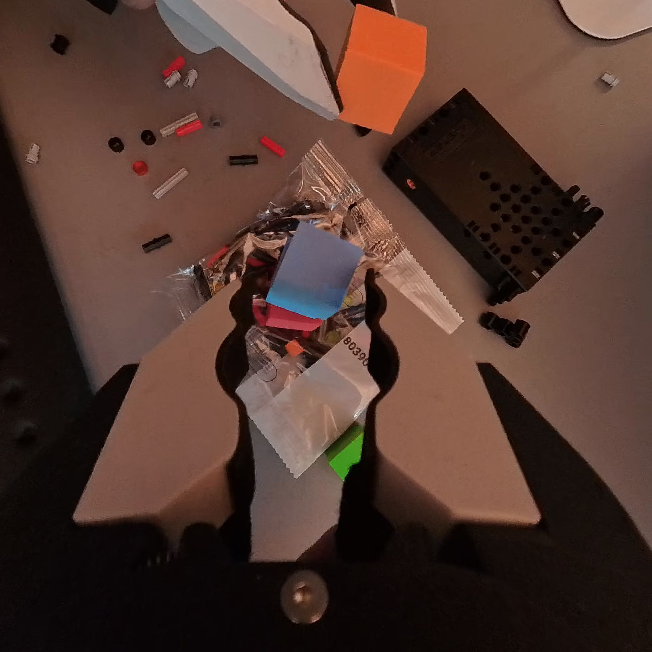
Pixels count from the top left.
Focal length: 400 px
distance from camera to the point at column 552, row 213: 8.7 in
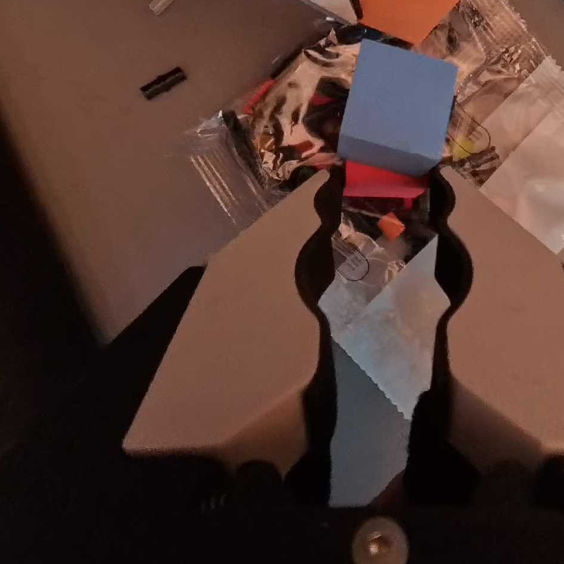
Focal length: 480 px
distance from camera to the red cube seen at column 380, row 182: 5.2 in
